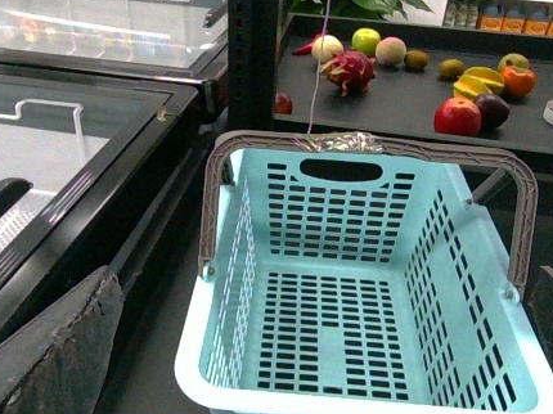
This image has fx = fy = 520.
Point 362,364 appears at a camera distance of 62.7cm.
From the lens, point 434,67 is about 148.2cm away.
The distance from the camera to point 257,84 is 90.0cm.
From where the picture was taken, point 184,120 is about 85.9cm away.
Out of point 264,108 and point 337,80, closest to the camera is point 264,108.
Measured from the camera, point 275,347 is 64.4cm away.
